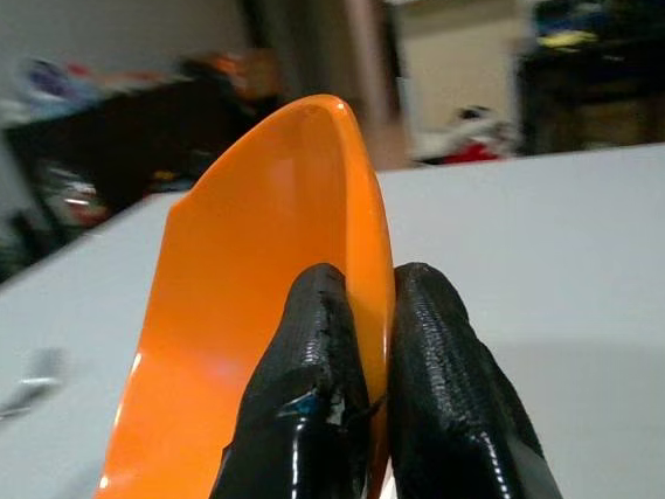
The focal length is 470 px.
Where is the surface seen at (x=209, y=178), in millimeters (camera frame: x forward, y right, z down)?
(189, -49, -28)

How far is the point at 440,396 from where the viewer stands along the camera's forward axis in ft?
0.198

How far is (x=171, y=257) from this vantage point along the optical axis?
215mm

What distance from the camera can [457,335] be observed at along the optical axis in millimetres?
67

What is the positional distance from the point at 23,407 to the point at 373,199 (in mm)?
418

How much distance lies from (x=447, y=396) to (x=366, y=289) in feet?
0.077

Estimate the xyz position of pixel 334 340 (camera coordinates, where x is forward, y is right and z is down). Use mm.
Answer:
(66, 0, 13)

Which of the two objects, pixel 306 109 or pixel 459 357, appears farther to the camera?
pixel 306 109

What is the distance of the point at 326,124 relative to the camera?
0.409ft

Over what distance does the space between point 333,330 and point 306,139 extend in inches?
3.36

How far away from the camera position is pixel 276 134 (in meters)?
0.152

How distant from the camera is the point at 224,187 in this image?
0.186m

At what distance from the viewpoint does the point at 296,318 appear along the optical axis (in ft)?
0.232

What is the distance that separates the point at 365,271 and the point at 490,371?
25mm

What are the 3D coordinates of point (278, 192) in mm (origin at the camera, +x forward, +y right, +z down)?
(167, -19, -20)

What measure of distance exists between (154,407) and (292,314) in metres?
0.166

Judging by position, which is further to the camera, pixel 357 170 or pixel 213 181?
pixel 213 181

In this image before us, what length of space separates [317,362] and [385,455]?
18 mm

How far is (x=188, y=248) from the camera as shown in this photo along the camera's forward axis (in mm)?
212

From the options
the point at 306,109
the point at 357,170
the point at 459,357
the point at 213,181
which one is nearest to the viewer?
the point at 459,357

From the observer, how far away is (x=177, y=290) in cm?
21.8

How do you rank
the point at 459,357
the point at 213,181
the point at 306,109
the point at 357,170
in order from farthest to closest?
1. the point at 213,181
2. the point at 306,109
3. the point at 357,170
4. the point at 459,357

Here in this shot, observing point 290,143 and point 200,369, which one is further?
point 200,369
